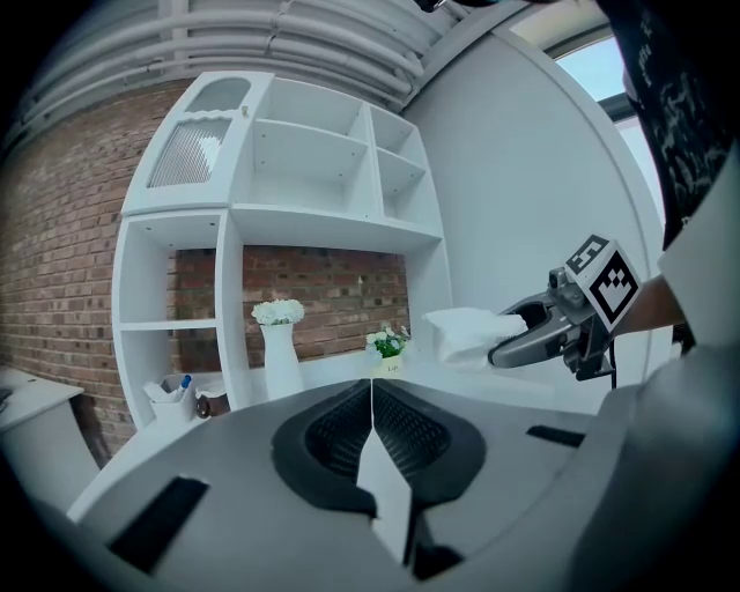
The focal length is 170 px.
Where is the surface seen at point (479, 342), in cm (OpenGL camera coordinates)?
(12.1, -5.3, -17.2)

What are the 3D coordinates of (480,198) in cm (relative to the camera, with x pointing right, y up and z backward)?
(57.9, 51.0, -75.4)

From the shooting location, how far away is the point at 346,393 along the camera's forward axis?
8.5 cm

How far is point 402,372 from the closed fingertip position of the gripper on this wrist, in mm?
557

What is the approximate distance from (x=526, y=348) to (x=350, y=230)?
1.688 ft

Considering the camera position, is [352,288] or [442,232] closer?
[442,232]

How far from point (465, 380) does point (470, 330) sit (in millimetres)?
447

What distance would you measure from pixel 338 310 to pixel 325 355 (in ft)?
0.654

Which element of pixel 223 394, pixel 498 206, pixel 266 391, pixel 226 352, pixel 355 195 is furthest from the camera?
pixel 498 206

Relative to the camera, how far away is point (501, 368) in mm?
161

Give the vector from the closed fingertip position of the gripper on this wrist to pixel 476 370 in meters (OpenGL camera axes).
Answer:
(0.119, -0.035, -0.068)

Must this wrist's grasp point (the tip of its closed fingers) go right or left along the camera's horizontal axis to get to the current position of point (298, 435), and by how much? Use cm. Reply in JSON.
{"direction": "left", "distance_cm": 3.2}

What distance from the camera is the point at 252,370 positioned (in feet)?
1.620

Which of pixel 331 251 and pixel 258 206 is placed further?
pixel 331 251

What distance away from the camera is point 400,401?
0.246 feet

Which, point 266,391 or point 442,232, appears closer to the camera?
point 266,391

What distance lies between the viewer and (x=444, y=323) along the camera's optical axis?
7.94 inches

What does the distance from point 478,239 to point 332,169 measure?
2.539 feet

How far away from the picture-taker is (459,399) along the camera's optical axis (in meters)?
0.072

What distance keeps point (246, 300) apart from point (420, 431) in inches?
27.31

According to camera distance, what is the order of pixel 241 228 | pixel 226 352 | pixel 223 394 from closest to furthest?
pixel 226 352, pixel 223 394, pixel 241 228

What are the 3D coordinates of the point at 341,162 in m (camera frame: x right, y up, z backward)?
(-0.109, 0.519, -0.578)

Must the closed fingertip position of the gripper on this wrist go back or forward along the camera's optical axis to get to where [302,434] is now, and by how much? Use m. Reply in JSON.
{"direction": "back", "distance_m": 0.061}

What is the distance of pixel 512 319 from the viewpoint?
0.579ft

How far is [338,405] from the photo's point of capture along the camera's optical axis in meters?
0.072

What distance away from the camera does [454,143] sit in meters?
0.806

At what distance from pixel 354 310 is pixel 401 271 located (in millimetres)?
355
